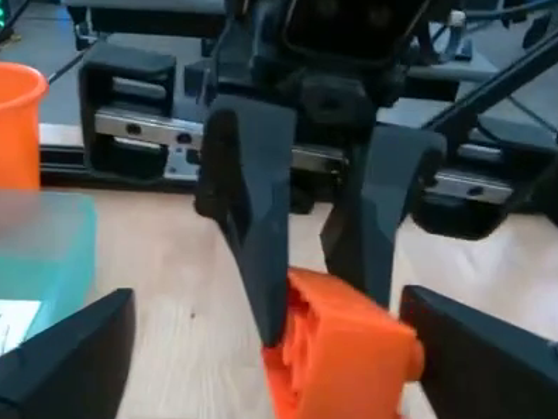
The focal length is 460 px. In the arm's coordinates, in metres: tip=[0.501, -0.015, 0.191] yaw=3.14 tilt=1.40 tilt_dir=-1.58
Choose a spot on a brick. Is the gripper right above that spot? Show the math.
Brick: at (340, 366)
Spot straight below the gripper: (257, 363)
Offset right in the picture ≈ 0.012 m
Offset up in the picture ≈ -0.024 m
Picture right, in the arm's axes = (cos(yaw), sin(yaw)) = (cos(3.14), sin(3.14)) = (-1.000, 0.002)
Picture up, in the arm's axes = (-sin(yaw), cos(yaw)) = (-0.002, -1.000)
Move = offset right * picture right + offset up * picture up = 0.012 * (-1.000, 0.002) + (-0.024) * (-0.002, -1.000) = (-0.012, 0.024) m
Target = tip + move = (0.501, -0.015) + (-0.012, 0.024) = (0.489, 0.009) m
Distance to move = sqrt((-0.012)^2 + 0.024^2) = 0.027 m
Lined up (within 0.02 m)? 0.027 >= 0.02, so no
